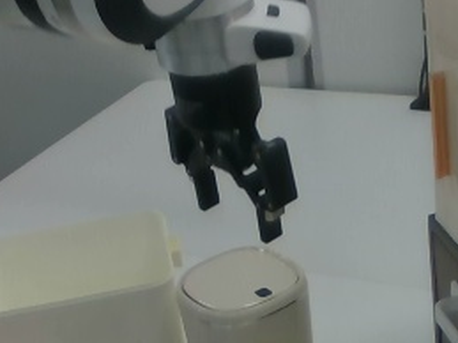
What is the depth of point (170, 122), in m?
0.98
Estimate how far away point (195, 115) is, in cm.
90.0
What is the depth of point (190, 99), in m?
0.89
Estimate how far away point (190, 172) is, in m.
1.00
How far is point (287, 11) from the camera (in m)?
0.87
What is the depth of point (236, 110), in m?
0.90
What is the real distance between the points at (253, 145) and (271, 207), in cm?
5.5
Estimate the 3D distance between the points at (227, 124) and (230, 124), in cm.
0.3
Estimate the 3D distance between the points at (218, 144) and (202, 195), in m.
0.09
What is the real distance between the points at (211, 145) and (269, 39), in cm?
12.8
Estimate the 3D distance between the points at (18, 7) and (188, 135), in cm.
23.4
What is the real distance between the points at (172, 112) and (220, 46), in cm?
13.4
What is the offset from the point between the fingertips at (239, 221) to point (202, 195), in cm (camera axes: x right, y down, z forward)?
-3.6, -2.7, 1.4
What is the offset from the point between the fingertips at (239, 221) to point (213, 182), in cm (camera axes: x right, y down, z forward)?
-2.6, -3.9, 1.7
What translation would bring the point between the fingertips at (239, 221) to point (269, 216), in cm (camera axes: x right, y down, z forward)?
2.8, 0.1, -5.8
